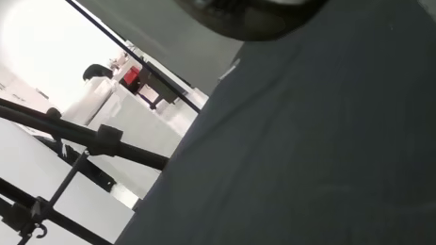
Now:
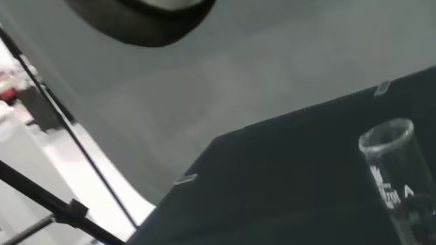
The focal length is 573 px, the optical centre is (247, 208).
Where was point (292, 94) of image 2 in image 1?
out of view
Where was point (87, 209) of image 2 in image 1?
[122, 133]
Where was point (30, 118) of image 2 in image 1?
[157, 95]
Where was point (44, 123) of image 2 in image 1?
[168, 97]
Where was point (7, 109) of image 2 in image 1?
[110, 83]
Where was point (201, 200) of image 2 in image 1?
[239, 81]
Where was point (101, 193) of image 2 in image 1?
hidden
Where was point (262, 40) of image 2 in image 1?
out of view
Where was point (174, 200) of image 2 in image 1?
[216, 95]
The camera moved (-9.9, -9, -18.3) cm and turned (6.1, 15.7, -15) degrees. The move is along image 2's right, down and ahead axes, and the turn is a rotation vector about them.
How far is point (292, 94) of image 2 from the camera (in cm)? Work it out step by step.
Same point in image 1: out of view, so can't triangulate
Depth ≈ 143.3 cm
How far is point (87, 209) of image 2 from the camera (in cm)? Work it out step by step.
Same point in image 1: (122, 133)
Lens distortion: small
Corrected for the turn = (122, 133) rotated by (-6.1, -15.7, 15) degrees = (-34, 136)
Parallax in x = -34 − 87 = -121 px
Pixels from centre = -34 − 247 = -281 px
Depth = (focal length × move right − pixels from centre × move ahead) ÷ parallax = (573 × (-9.9) − (-281) × (-18.3)) ÷ (-121) = (-5672.7 − 5142.3) ÷ (-121) = -10815 ÷ (-121) = 89.4 cm
